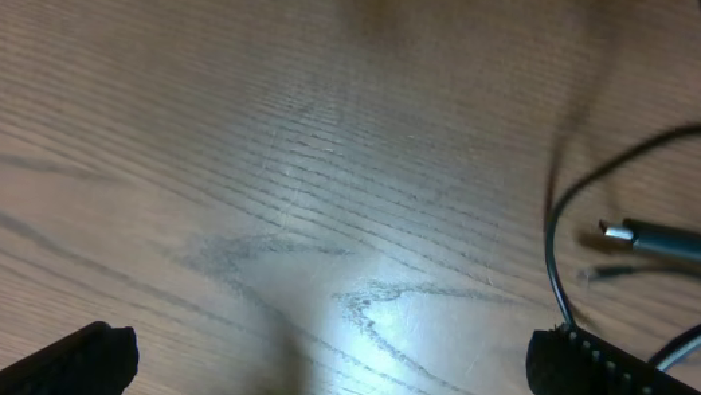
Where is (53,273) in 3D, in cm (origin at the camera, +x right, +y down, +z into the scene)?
(-20.4, 5.2, 29.0)

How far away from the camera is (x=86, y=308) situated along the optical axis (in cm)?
29.6

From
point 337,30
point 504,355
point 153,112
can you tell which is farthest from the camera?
point 504,355

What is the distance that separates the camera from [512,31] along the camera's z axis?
21.2 centimetres

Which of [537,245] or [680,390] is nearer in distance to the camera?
[680,390]

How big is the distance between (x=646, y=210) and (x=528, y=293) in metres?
0.07

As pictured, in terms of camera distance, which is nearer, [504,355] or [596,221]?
[596,221]

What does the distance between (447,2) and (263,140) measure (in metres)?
0.12

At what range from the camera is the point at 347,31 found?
0.722 ft

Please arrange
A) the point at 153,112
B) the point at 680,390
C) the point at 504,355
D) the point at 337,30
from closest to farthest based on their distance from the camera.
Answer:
the point at 680,390 < the point at 337,30 < the point at 153,112 < the point at 504,355

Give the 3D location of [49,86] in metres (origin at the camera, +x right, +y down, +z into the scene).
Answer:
(-0.177, -0.065, 0.247)

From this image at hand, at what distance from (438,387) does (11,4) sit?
1.119 feet

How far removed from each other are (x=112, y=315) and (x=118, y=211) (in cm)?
8.0

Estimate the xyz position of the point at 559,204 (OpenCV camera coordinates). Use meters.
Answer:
(0.112, 0.004, 0.237)

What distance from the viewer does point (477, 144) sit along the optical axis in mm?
231

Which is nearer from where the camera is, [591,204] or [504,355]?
[591,204]

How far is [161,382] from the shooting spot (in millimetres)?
310

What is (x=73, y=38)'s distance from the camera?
0.775 feet

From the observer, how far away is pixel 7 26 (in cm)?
23.8

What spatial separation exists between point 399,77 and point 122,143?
0.17m

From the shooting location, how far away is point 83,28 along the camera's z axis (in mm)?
234

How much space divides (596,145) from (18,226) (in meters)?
0.35

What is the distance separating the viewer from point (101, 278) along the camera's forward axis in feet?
0.94
